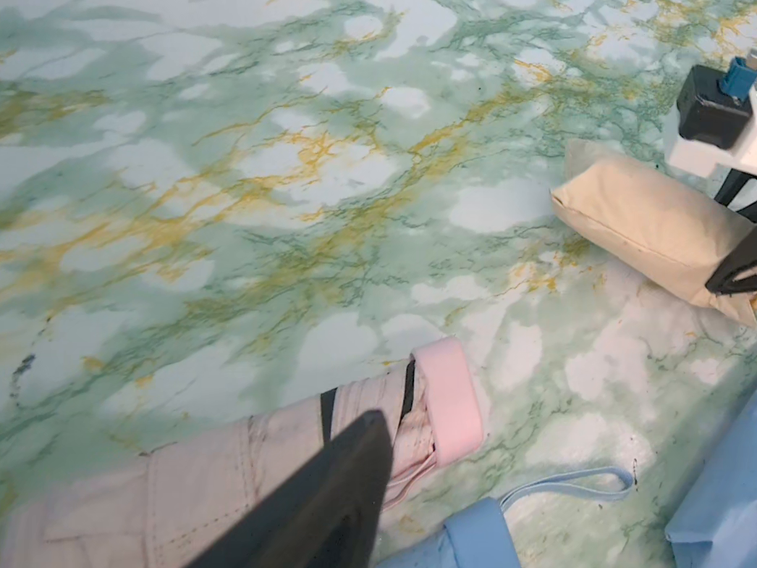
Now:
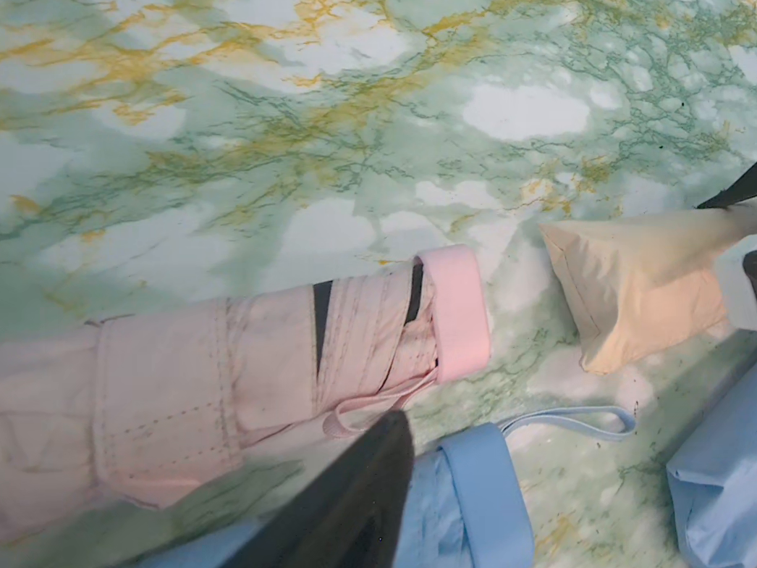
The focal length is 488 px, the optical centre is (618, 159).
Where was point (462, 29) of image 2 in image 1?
[443, 141]
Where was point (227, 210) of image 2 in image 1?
[251, 339]
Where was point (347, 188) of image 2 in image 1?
[350, 302]
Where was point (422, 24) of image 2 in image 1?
[408, 145]
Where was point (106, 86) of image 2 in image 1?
[150, 253]
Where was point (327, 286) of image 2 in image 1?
[332, 393]
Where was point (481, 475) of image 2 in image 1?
[481, 547]
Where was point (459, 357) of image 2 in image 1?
[453, 439]
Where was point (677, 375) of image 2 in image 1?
[674, 427]
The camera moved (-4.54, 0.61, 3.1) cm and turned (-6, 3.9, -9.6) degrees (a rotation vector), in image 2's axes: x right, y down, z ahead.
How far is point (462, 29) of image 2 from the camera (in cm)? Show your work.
Match in image 1: (443, 141)
Lens distortion: small, but non-square pixels can throw off triangulation
Depth ≈ 31.1 cm
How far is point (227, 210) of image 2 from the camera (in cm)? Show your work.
Match in image 1: (251, 339)
Lens distortion: small, but non-square pixels can throw off triangulation
Depth ≈ 20.8 cm
